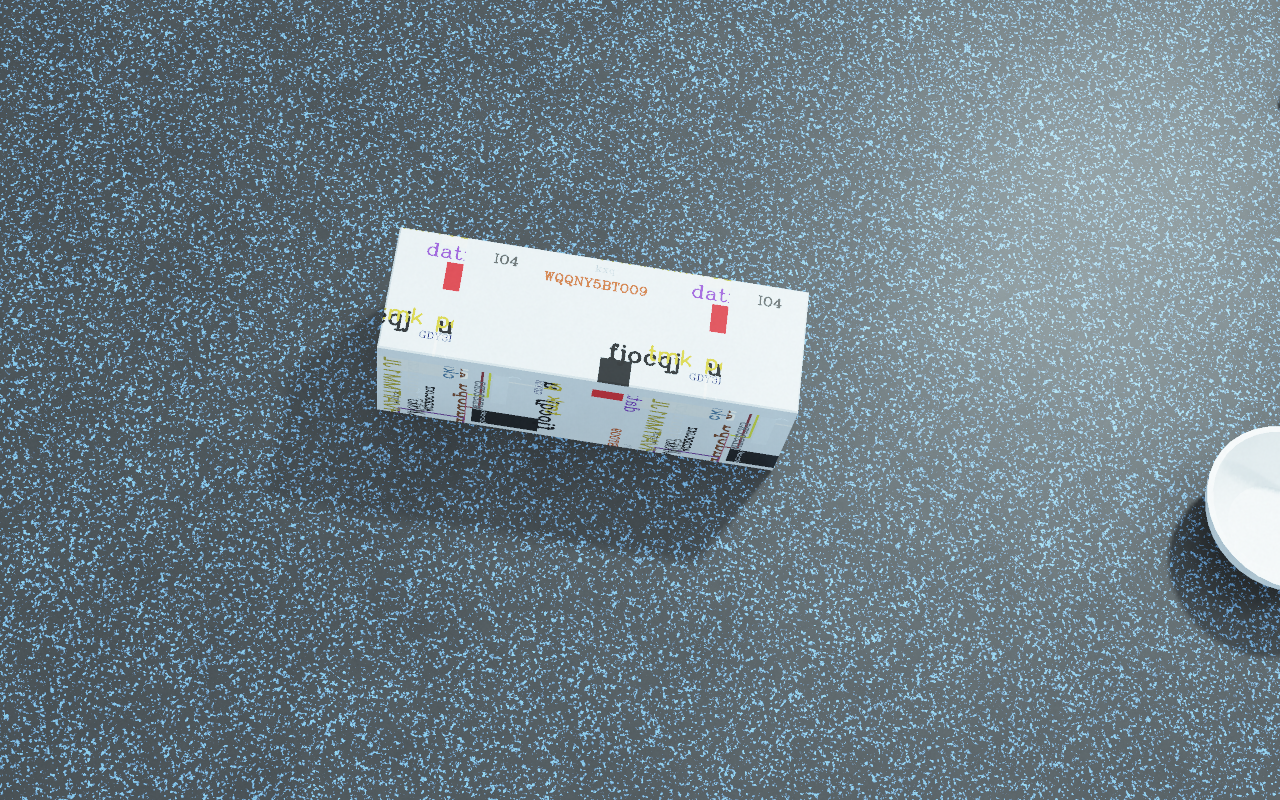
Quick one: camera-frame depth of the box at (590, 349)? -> 96.7 centimetres
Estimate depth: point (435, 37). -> 111.6 centimetres
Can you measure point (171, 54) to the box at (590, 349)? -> 30.4 centimetres
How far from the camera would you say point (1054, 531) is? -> 103.4 centimetres
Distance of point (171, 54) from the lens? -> 109.2 centimetres
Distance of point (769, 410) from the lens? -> 96.7 centimetres
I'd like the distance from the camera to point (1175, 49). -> 117.1 centimetres
